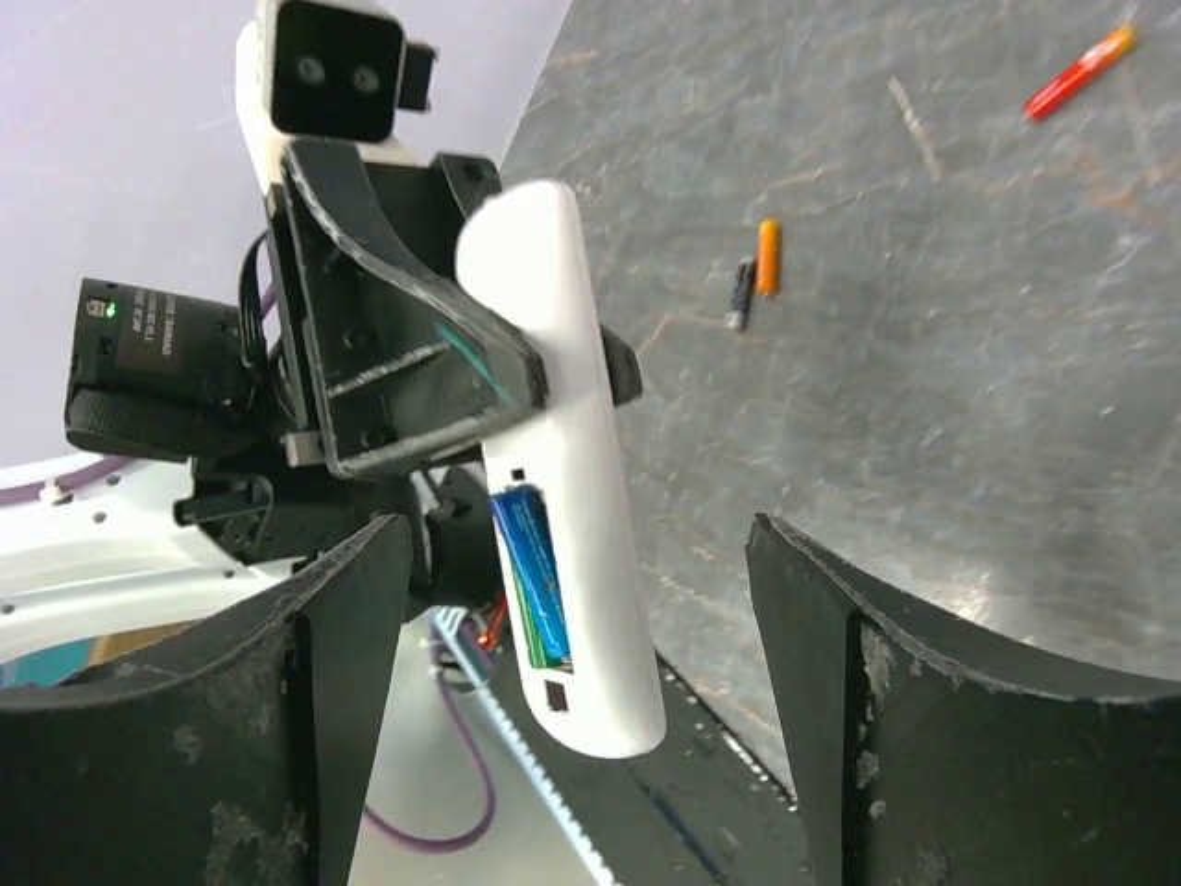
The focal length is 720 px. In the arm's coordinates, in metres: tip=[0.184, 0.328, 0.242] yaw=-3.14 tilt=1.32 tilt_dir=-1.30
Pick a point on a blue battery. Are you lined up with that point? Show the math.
Blue battery: at (519, 508)
Spot straight below the gripper: (973, 603)
Error right in the picture ≈ -0.024 m
Error up in the picture ≈ 0.010 m
Picture right, in the arm's axes = (cos(yaw), sin(yaw)) = (cos(-3.14), sin(-3.14)) = (-1.000, -0.002)
Picture up, in the arm's axes = (-sin(yaw), cos(yaw)) = (0.002, -1.000)
Move = error right · picture right + error up · picture up = -0.024 · (-1.000, -0.002) + 0.010 · (0.002, -1.000) = (0.024, -0.010) m
Target = tip + move = (0.184, 0.328) + (0.024, -0.010) = (0.208, 0.318) m
Distance to move = √(0.024² + (-0.010)²) = 0.026 m
Lined up (within 0.02 m)? 0.026 ≥ 0.02, so no
